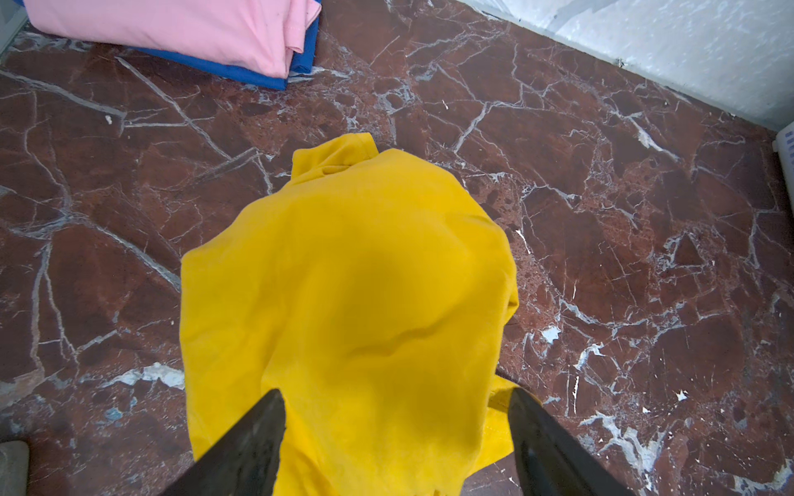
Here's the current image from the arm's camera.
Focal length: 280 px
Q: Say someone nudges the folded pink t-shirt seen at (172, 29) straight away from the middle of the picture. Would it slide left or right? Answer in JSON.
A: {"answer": "left"}
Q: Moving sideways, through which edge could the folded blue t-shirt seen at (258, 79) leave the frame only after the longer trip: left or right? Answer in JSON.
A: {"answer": "right"}
